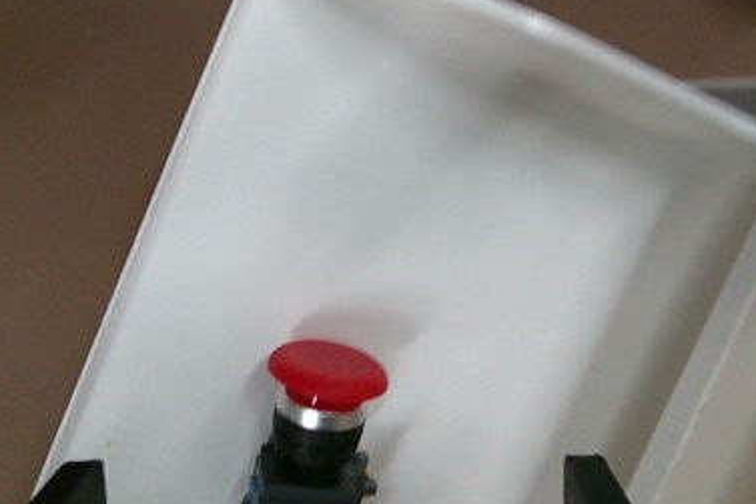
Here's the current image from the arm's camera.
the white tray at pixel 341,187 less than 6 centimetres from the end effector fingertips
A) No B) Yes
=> A) No
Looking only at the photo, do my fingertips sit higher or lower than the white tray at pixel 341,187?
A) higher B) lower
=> B) lower
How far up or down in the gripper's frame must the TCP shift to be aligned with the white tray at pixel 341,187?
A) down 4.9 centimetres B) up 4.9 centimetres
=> B) up 4.9 centimetres
